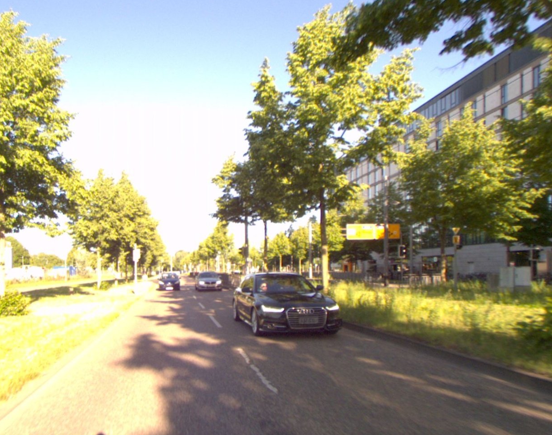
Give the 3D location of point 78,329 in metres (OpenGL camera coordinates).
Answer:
(-5.40, -3.00, -10.02)

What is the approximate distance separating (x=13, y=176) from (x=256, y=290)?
34.0ft

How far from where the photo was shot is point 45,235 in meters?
16.3

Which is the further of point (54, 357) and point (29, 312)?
point (29, 312)

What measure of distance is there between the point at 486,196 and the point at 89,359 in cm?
2563

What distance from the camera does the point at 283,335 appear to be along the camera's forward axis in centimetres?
1032

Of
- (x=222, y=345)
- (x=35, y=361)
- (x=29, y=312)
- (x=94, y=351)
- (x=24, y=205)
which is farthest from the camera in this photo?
(x=29, y=312)

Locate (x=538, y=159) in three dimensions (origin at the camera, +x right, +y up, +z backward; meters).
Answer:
(10.40, 2.18, -21.06)

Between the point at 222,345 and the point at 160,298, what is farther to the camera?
the point at 160,298

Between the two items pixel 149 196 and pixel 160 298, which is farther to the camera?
pixel 149 196

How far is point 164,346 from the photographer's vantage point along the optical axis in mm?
8507

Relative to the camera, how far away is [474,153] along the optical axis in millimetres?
26477

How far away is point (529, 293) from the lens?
20056 millimetres

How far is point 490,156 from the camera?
26974mm

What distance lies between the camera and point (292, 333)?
10.6 meters

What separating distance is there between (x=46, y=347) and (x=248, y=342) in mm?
4433

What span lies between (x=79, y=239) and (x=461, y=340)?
29.4 m

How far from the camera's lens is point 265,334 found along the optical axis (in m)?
10.3

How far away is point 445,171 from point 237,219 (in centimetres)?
1198

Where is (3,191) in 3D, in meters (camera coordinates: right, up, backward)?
(-10.19, 1.14, -13.68)

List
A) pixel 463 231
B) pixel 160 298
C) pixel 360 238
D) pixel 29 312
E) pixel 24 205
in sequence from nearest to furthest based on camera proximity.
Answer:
pixel 24 205 < pixel 29 312 < pixel 160 298 < pixel 463 231 < pixel 360 238

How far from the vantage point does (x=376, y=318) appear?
10.8 meters

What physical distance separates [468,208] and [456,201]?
1.09 meters
